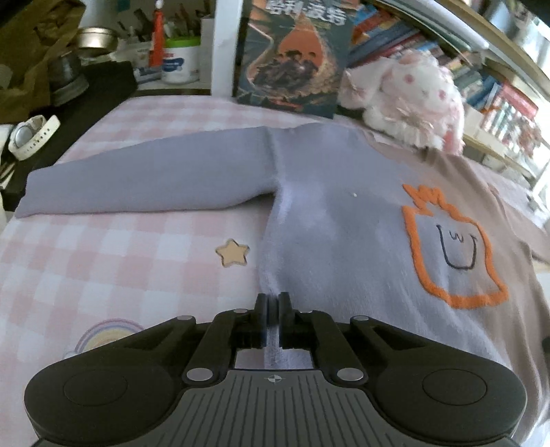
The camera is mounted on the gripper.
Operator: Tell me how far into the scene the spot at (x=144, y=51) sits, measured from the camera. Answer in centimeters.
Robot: 44.2 centimeters.
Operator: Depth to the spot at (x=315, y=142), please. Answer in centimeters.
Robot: That's 30.1 centimeters.
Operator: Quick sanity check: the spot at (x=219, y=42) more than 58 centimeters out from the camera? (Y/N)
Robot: N
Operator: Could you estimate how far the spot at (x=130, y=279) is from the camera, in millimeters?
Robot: 167 millimeters, roughly.
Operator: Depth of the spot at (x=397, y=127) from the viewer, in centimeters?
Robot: I'd estimate 37.8 centimeters.
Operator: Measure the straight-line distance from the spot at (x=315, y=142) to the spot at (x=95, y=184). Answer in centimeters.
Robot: About 26.3 centimeters apart.
